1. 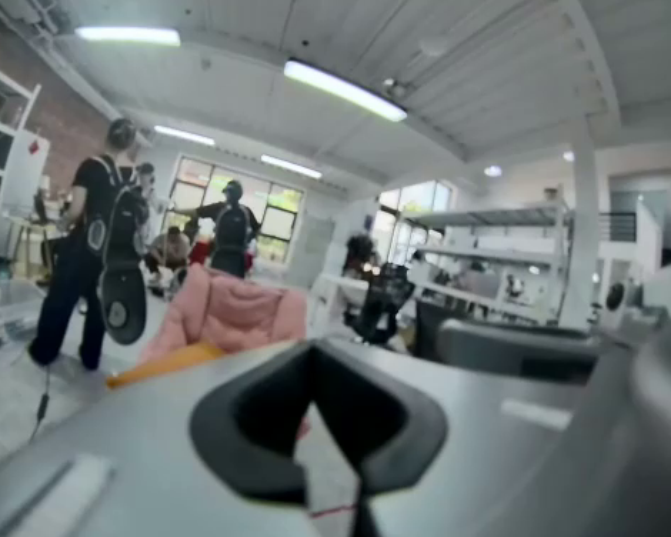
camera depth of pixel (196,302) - 34.4 in
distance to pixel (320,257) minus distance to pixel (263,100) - 130.2 in
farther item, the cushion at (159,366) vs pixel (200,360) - Pixel (200,360)
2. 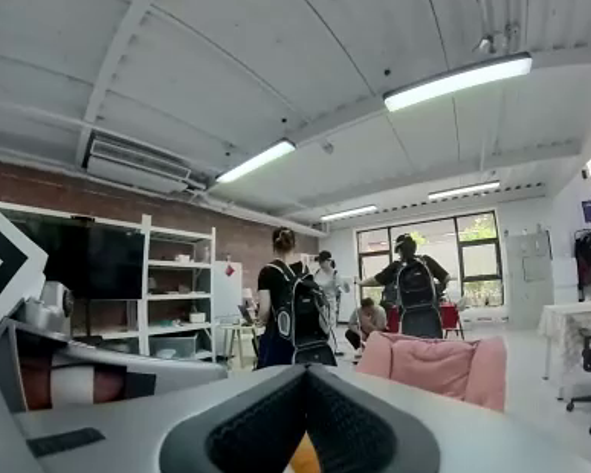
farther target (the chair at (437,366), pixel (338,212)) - Pixel (338,212)
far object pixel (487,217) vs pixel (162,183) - Pixel (487,217)
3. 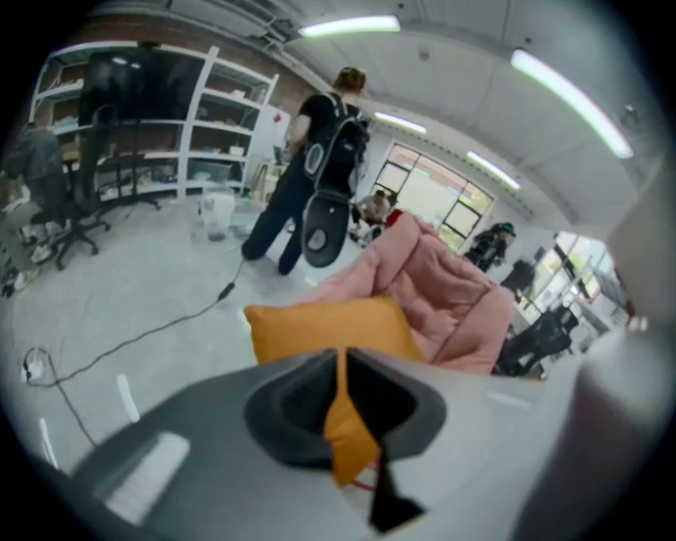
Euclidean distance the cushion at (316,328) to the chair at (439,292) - 21.5 in
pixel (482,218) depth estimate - 136.9 in
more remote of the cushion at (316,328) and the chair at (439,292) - The chair
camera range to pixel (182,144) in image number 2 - 105.4 in
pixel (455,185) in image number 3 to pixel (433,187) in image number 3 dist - 25.3 in
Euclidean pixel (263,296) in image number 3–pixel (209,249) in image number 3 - 26.1 in
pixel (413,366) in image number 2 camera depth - 33.2 in
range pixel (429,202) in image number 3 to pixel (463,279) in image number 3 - 182.0 in
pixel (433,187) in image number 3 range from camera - 153.6 in
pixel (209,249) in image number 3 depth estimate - 43.3 in
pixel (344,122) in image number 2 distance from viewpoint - 83.2 in
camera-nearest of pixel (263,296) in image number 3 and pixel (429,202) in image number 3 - Pixel (263,296) in image number 3
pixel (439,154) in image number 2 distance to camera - 112.5 in
